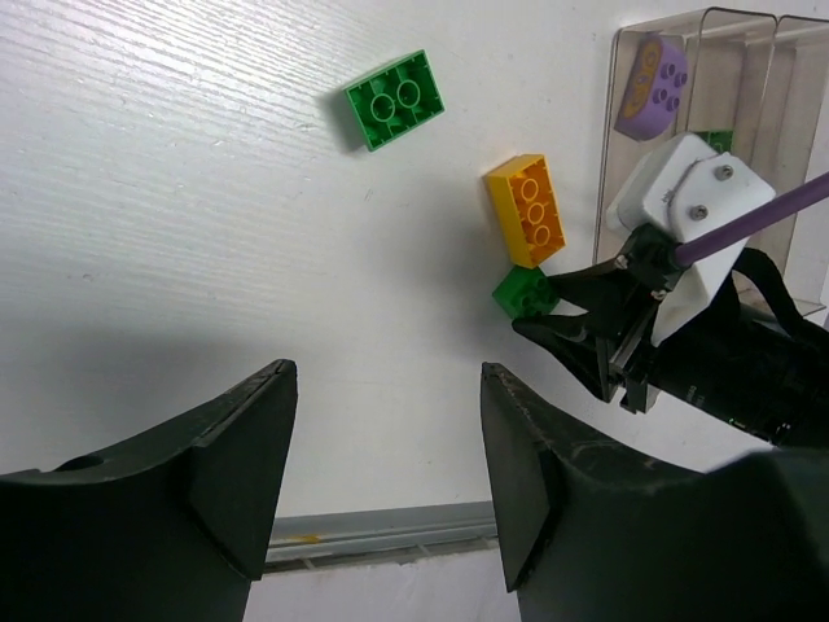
> If the green brick at (395, 100) slid into the purple brick at (657, 80), which way would the purple brick at (657, 80) get knocked from the camera's view, right or left?
A: right
B: left
A
> Between the green brick at (395, 100) and the purple brick at (657, 80), which has the smaller pixel column number, counting from the image's left edge: the green brick at (395, 100) or the purple brick at (657, 80)?
A: the green brick
B: the purple brick
A
